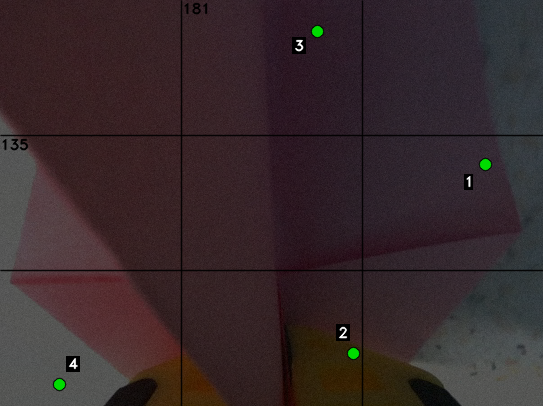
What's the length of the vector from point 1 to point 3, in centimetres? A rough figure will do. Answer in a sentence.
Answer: Measured in 3D, the distance from point 1 to point 3 is 4 cm.
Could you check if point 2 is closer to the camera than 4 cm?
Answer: no
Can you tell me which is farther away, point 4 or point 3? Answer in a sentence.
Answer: Comparing how far point 4 and point 3 are from the camera, the farther is point 4.
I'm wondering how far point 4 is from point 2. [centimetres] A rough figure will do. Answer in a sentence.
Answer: distance from point 2 to point 4 is roughly 12 cm
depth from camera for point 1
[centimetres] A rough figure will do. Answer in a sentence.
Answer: The distance from the camera to point 1 is 7 cm.
